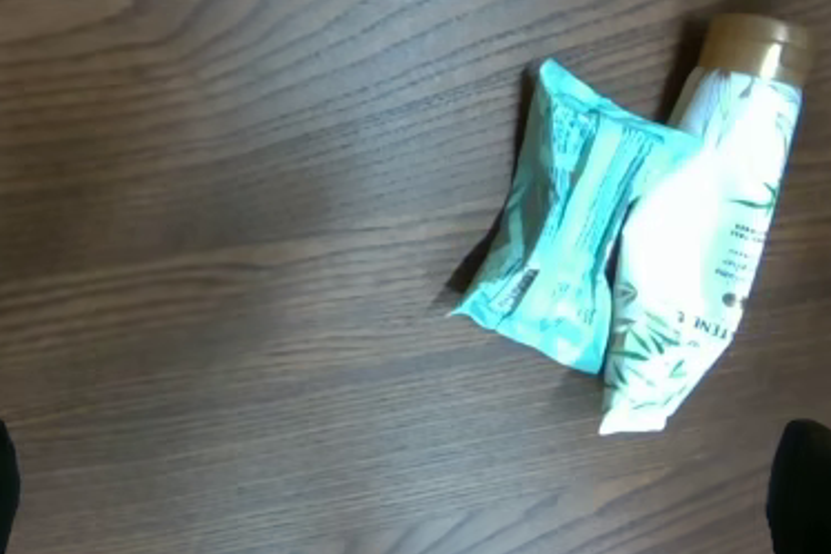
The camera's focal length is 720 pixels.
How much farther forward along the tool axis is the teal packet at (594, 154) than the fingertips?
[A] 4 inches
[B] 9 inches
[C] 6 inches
B
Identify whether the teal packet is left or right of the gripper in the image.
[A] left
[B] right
B
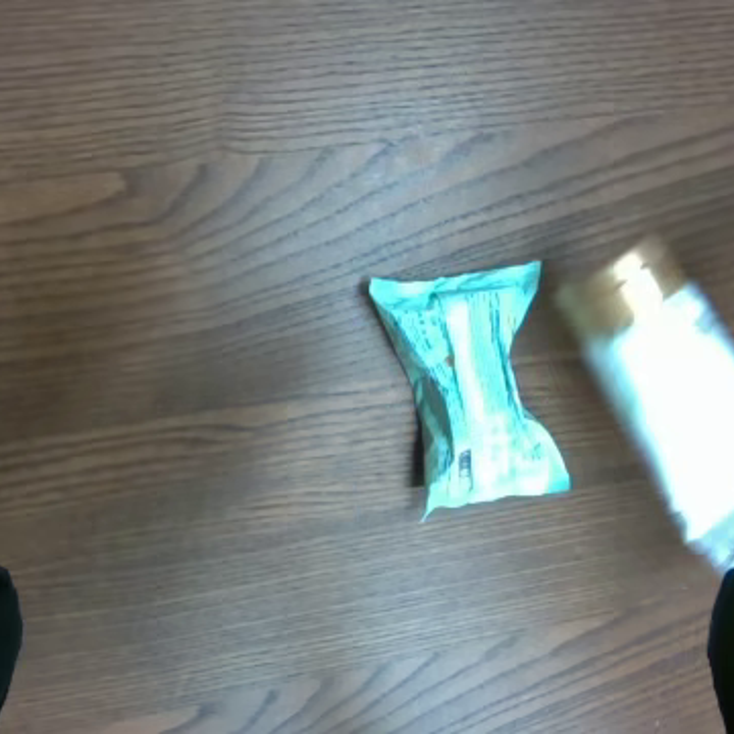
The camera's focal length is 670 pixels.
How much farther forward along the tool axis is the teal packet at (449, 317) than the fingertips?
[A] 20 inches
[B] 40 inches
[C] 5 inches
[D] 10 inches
D
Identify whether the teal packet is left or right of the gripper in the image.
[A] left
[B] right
B
